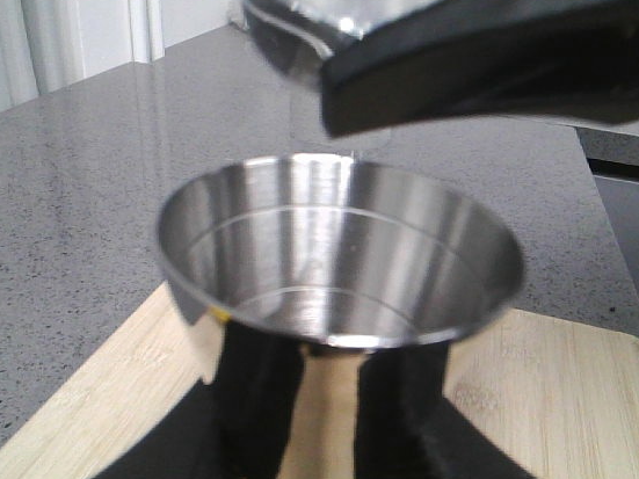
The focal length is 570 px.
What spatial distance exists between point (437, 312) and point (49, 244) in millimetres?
377

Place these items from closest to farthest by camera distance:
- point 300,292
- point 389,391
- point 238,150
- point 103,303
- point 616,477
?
point 389,391, point 300,292, point 616,477, point 103,303, point 238,150

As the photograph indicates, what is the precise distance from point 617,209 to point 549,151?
16.9 centimetres

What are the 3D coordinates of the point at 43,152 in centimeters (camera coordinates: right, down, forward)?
(-26.1, -8.3, 54.1)

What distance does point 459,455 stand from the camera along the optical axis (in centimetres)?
7.7

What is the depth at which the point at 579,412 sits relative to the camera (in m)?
0.283

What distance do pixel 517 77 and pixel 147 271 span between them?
1.050 feet

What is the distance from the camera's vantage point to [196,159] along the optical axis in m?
0.556

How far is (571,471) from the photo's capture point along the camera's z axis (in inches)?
9.94

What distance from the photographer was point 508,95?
11.3cm

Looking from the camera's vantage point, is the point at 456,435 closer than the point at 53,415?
Yes

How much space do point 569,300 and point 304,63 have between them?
0.345 meters

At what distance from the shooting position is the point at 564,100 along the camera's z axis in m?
0.114

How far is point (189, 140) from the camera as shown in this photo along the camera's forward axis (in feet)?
1.955

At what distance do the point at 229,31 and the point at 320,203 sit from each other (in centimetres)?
105.5

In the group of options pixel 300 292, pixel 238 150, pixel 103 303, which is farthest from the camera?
pixel 238 150

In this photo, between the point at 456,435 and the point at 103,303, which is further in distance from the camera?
the point at 103,303

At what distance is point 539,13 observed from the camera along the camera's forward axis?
0.087 metres

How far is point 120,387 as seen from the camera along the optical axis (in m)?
0.272

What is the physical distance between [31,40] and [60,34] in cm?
4.3

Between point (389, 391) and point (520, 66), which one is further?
point (520, 66)

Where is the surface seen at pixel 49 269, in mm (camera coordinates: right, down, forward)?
(-179, 20, 380)

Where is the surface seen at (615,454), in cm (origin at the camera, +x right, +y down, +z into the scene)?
(13.2, 9.5, 26.3)
